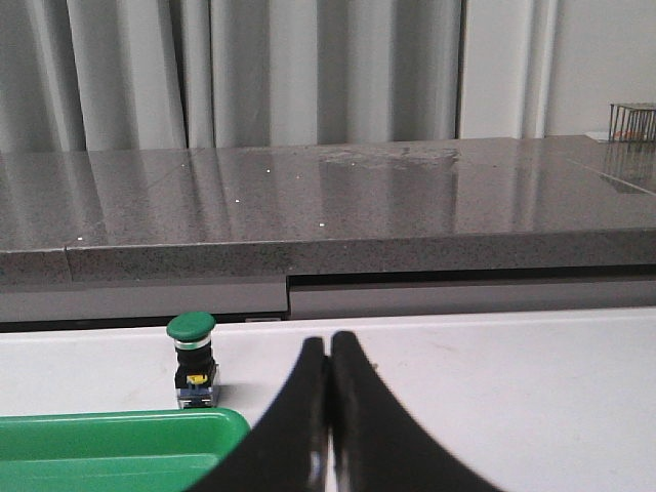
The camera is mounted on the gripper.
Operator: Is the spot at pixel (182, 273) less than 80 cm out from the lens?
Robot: Yes
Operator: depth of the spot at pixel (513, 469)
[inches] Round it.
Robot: That's 14 in.
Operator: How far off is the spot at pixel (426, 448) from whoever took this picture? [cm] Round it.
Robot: Looks like 7 cm.
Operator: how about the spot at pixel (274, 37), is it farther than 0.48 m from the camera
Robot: Yes
